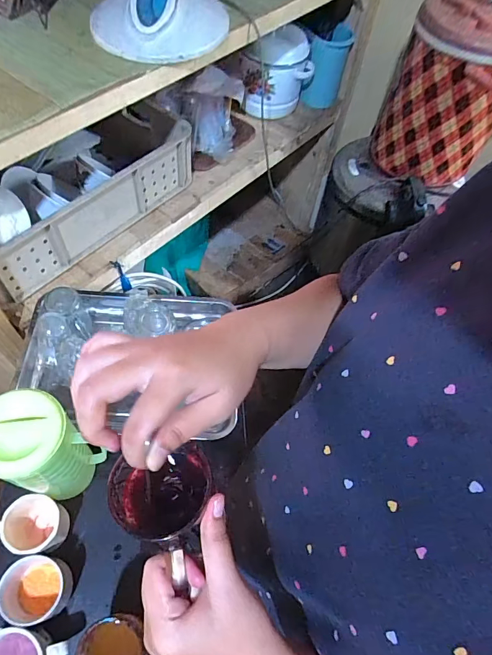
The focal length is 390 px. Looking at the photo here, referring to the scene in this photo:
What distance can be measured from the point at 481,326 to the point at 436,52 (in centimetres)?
94.1

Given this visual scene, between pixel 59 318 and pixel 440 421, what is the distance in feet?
1.969

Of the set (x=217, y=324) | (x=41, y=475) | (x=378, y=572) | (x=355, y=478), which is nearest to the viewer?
(x=378, y=572)

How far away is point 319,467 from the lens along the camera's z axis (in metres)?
0.287

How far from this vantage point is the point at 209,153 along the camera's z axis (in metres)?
1.078

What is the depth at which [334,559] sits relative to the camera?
0.254 m

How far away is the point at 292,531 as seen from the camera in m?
0.304

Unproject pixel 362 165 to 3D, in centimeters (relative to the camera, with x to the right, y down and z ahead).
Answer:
(31.3, -43.6, 118.1)

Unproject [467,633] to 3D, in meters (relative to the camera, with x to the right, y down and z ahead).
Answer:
(0.108, 0.151, 0.186)

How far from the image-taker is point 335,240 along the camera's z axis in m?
1.205

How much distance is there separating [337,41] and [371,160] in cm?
33.9

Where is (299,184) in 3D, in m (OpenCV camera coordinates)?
(0.194, -0.529, 1.605)

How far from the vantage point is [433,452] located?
0.229 meters

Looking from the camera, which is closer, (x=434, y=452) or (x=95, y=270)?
(x=434, y=452)

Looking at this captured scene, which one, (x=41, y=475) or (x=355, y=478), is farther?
(x=41, y=475)

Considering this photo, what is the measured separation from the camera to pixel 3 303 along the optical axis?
2.516 ft

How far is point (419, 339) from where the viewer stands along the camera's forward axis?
0.261m

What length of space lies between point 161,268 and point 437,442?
130.2 cm

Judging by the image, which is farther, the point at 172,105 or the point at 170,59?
the point at 172,105

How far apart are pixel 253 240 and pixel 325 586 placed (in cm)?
146.2

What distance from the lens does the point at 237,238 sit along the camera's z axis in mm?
1619

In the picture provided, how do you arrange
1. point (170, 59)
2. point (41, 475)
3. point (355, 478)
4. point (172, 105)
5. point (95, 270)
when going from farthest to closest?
point (172, 105)
point (95, 270)
point (170, 59)
point (41, 475)
point (355, 478)

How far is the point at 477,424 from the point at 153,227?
87.0 centimetres
